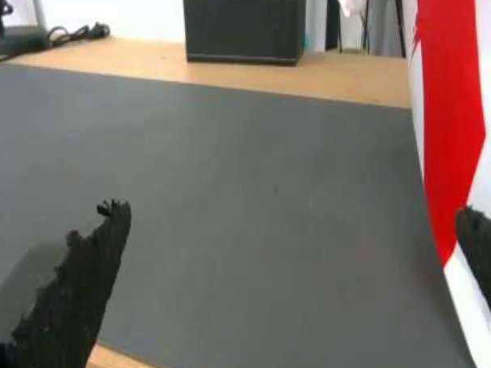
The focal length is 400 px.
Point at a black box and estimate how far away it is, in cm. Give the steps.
Position in the image: (236, 22)
Opposite edges: (185, 22), (305, 24)
Size in the image = sqrt((305 - 185)**2 + (24 - 22)**2) = 120 px
True size ~ 21.0 cm
Depth = focal length * true size / size in the image = 400 * 21.0 / 120 = 70.0 cm
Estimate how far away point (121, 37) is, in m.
0.915
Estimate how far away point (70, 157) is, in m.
0.426
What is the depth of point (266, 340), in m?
0.241
